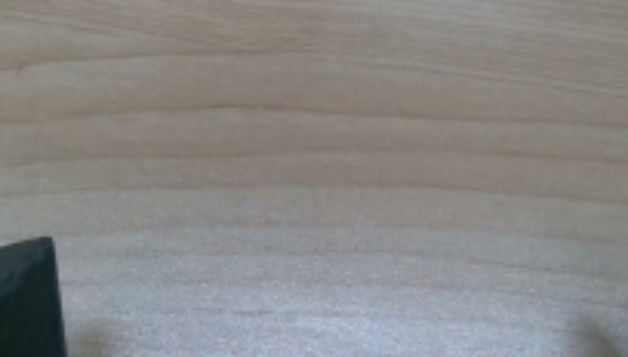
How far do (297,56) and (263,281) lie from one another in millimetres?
49

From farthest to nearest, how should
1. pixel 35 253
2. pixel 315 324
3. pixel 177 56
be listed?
pixel 177 56 → pixel 315 324 → pixel 35 253

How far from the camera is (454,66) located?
136 millimetres

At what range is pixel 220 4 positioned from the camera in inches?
5.60

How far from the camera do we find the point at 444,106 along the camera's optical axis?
131 mm

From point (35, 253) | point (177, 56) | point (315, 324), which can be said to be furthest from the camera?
point (177, 56)

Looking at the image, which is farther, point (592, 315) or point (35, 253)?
point (592, 315)

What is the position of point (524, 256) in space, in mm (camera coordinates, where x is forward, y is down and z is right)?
(115, 14, 36)

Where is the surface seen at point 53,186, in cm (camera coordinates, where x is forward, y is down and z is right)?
(11.9, 0.1, -4.7)

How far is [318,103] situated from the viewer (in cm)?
13.0

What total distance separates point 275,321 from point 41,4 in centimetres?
8.5

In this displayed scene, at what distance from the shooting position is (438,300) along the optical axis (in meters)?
0.110

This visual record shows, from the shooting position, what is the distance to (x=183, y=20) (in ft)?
0.459

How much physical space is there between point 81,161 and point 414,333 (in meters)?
0.066

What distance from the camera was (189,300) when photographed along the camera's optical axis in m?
0.108

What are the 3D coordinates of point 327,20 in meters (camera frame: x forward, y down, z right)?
(0.141, -0.032, 0.003)

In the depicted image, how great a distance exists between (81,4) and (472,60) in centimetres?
8.1

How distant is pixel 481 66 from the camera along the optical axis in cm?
13.6

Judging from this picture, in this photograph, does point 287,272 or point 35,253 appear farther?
point 287,272

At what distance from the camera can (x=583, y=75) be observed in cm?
13.6

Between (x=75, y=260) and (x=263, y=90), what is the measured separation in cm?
4.8

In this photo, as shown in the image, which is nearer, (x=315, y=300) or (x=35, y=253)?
(x=35, y=253)

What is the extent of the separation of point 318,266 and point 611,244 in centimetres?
5.1
